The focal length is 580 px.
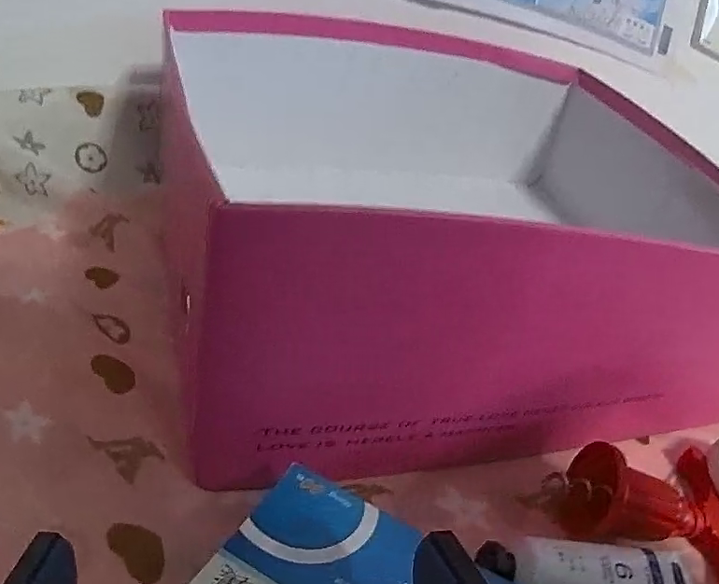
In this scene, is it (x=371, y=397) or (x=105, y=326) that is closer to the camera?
(x=371, y=397)

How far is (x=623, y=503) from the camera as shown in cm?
17.3

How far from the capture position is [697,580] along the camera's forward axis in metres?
0.175

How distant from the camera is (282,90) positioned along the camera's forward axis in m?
0.331

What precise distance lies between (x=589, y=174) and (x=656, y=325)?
0.739ft

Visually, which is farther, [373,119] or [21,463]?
[373,119]

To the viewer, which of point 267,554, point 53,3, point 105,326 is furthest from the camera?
point 53,3

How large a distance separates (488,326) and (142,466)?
0.117 meters

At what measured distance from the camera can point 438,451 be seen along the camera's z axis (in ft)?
0.630

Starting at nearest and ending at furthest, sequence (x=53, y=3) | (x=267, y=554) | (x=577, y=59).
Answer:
(x=267, y=554)
(x=53, y=3)
(x=577, y=59)

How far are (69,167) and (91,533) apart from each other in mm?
235

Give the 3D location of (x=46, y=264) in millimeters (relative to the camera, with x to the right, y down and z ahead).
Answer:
(-150, -17, 252)

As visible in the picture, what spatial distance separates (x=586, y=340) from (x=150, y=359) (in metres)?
0.160

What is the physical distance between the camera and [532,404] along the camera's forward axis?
19.0cm

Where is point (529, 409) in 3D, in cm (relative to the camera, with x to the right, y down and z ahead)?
(6.0, 3.8, 19.2)

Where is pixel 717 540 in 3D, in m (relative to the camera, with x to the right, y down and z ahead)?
(0.152, 0.090, 0.187)

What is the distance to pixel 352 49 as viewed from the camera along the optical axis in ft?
1.078

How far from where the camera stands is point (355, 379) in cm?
15.5

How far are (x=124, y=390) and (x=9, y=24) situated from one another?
26.2 centimetres

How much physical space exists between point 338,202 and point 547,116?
0.179 metres

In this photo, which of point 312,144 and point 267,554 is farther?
point 312,144

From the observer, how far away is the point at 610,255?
0.502 ft

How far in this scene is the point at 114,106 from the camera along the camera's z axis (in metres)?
0.320
